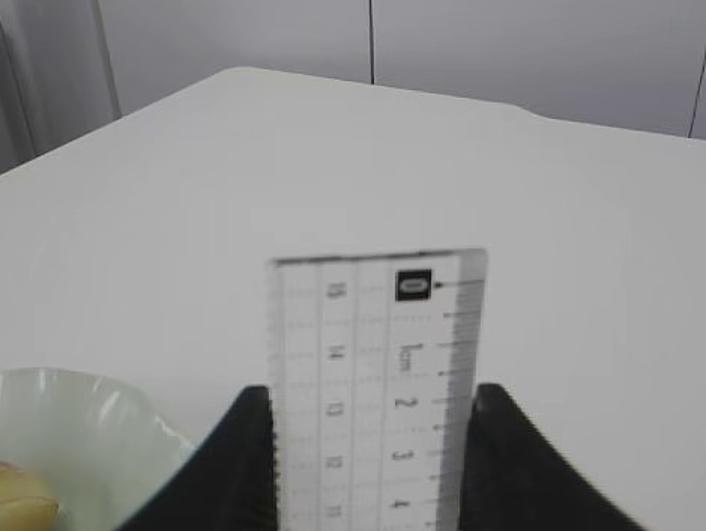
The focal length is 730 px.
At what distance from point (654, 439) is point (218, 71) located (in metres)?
0.898

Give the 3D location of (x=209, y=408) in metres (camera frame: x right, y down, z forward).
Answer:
(-0.087, 0.087, 0.454)

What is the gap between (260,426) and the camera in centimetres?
10.3

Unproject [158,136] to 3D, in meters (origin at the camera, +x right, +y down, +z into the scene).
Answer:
(-0.224, -0.149, 0.855)

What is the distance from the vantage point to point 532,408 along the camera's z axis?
17.10 inches

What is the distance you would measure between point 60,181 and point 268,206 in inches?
9.26

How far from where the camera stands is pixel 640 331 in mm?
489

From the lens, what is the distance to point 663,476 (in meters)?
0.386

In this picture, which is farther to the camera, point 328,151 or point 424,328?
point 328,151

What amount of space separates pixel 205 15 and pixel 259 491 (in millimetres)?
1081

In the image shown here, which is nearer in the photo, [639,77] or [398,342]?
[398,342]

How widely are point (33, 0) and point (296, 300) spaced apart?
1379mm

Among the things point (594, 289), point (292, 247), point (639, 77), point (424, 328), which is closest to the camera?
point (424, 328)

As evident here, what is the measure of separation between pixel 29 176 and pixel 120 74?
512 mm

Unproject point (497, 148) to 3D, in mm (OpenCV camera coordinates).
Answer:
(152, -123, 764)

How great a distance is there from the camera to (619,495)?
377mm

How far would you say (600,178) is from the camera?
691 millimetres

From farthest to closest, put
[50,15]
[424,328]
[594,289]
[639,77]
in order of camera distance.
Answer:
[50,15] > [639,77] > [594,289] > [424,328]

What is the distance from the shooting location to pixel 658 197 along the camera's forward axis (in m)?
0.648

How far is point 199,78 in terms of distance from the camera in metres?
1.155

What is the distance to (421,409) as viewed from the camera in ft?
0.376

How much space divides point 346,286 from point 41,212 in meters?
0.663
